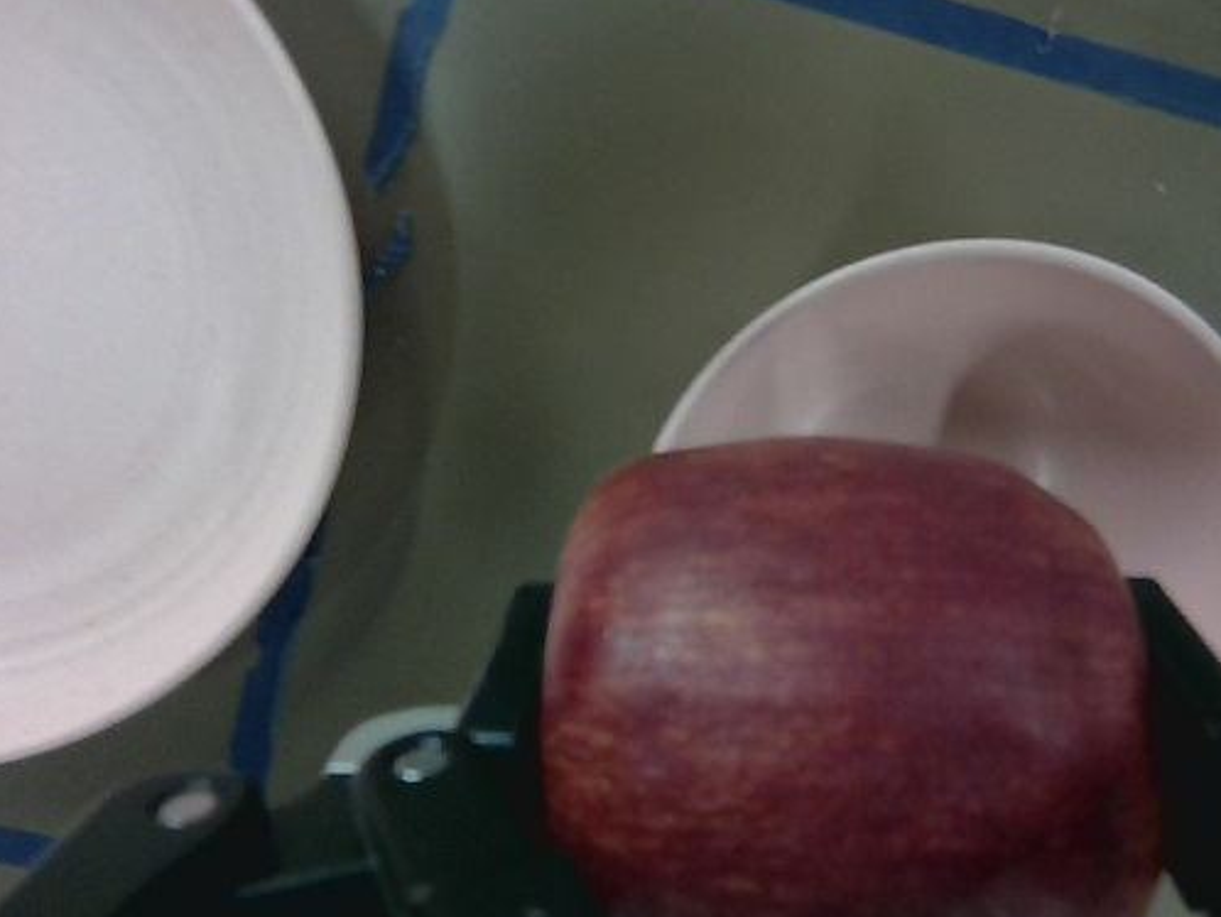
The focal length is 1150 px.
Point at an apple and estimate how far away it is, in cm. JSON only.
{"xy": [842, 700], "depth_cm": 11.7}
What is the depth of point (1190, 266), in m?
0.251
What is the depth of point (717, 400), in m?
0.203
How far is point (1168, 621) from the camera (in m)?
0.139
